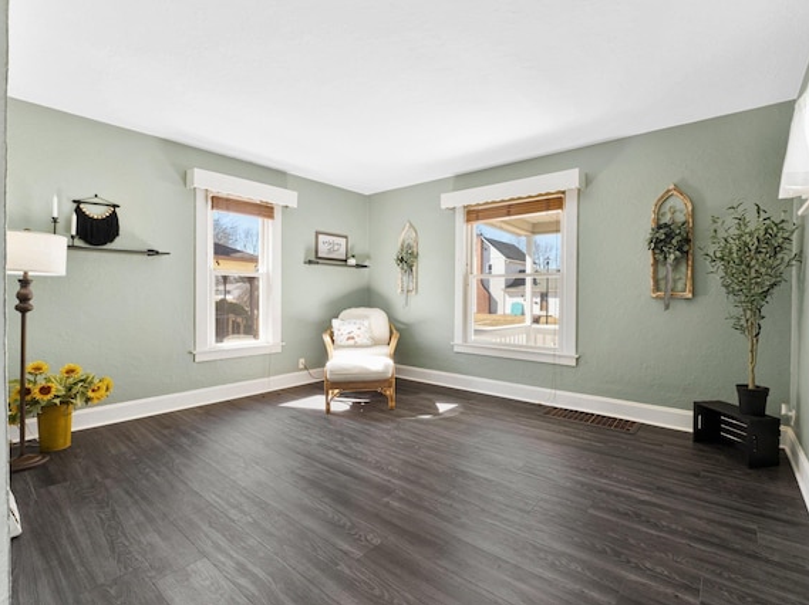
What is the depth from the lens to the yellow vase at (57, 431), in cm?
269.9
